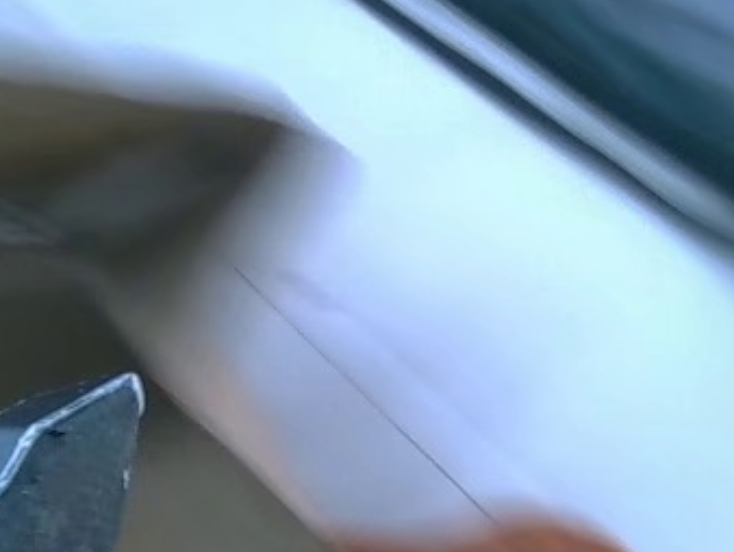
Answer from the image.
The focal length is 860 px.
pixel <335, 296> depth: 300 millimetres
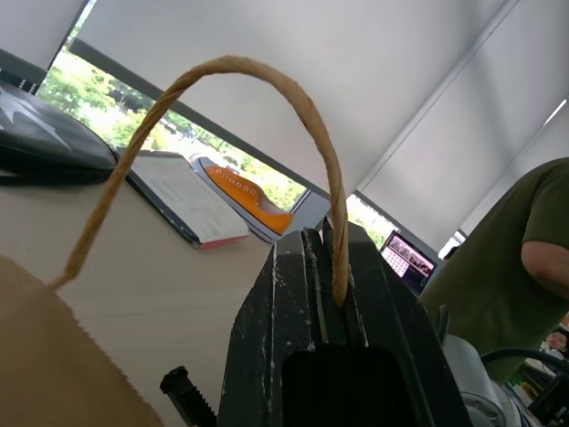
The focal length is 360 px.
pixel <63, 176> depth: 390 millimetres
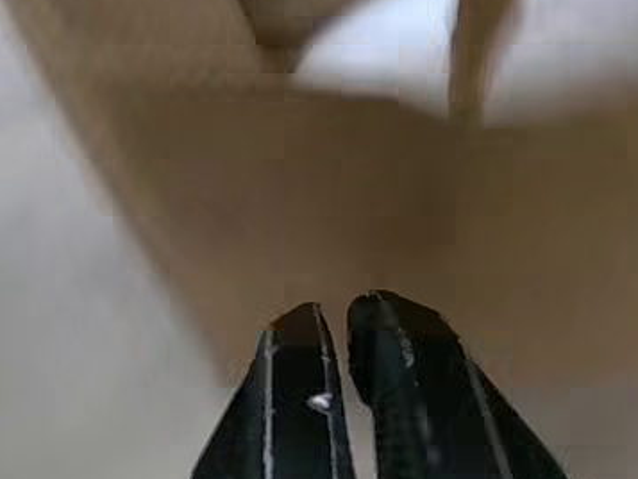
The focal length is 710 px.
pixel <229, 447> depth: 67 millimetres
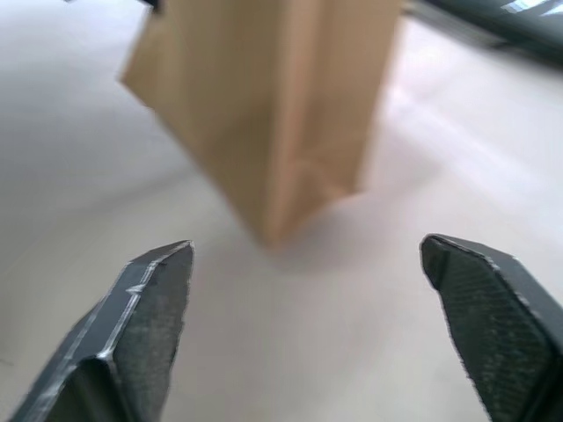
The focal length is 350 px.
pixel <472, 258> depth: 78 millimetres
